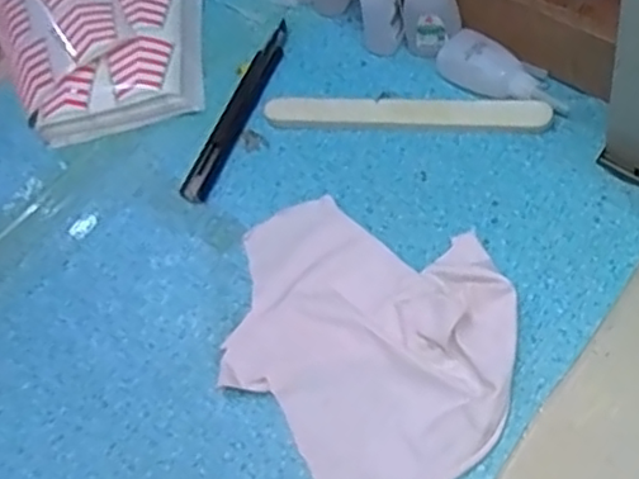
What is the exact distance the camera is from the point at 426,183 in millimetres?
421

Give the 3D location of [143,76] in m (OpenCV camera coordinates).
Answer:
(-0.106, -0.103, 0.493)

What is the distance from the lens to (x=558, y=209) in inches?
15.22

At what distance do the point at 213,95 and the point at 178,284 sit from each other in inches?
5.24

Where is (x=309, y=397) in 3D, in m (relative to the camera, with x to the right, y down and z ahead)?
(-0.003, 0.078, 0.373)

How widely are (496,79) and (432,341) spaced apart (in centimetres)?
17.1

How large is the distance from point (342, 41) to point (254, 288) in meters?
0.186

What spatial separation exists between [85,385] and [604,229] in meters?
0.284

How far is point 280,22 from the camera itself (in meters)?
0.517

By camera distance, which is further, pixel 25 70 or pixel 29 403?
pixel 25 70

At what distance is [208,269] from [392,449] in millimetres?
151

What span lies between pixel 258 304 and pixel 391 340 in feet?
0.250

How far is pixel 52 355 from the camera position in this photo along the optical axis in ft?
1.397

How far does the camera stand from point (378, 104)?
45.1 centimetres

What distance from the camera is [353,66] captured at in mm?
481

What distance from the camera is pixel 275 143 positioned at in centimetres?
46.4

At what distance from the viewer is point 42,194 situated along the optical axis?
48.8 centimetres

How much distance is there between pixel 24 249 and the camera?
1.535 feet

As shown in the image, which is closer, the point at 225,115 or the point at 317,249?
the point at 317,249

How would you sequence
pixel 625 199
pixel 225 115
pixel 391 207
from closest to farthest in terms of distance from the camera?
pixel 625 199 → pixel 391 207 → pixel 225 115

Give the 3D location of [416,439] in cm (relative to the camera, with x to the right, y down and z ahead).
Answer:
(4.6, 9.5, 34.5)

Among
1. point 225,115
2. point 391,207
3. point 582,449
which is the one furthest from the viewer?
point 225,115
